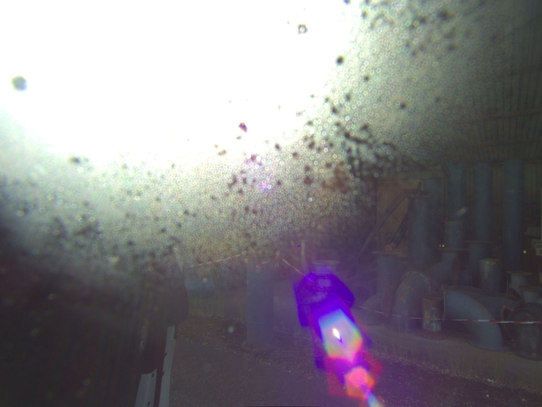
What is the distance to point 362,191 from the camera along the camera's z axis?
61.3 feet

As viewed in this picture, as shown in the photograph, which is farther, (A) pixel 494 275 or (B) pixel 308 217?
(B) pixel 308 217

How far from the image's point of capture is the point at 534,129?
37.0 feet

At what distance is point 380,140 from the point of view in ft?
44.4

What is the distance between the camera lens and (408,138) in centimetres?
1310

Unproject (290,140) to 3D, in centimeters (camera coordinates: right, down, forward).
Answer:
(86, -264, 1457)

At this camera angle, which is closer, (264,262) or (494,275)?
(494,275)

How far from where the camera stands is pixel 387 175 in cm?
1791

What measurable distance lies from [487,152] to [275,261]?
11.5m

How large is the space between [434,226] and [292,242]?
409 centimetres

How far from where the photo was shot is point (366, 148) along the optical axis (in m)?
14.7

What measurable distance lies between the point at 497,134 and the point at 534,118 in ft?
5.02

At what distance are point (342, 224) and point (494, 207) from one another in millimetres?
9066

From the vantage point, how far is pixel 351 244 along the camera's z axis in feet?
42.2

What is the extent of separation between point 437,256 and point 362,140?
8050 millimetres

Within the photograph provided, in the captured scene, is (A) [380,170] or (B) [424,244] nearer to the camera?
(B) [424,244]

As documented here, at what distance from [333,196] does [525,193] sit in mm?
13897

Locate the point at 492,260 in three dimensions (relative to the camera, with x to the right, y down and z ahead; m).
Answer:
(3.79, 0.93, 5.53)

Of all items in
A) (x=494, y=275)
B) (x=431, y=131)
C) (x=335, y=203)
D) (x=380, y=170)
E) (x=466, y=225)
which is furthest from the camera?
(x=335, y=203)

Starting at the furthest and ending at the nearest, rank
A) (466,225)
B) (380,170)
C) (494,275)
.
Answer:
(380,170)
(466,225)
(494,275)

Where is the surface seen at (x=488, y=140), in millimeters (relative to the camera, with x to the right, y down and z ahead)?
(8459, -2343, 12644)

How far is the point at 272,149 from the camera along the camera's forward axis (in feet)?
53.0

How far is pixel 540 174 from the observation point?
14064 millimetres
